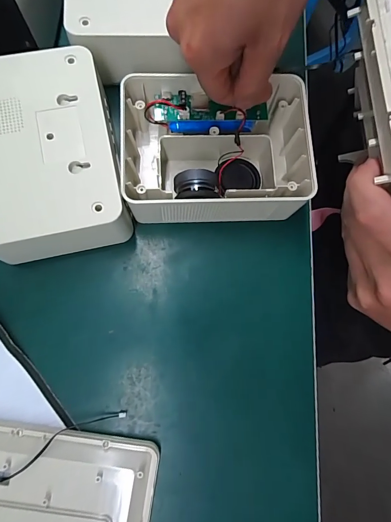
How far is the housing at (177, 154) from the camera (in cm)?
26.7
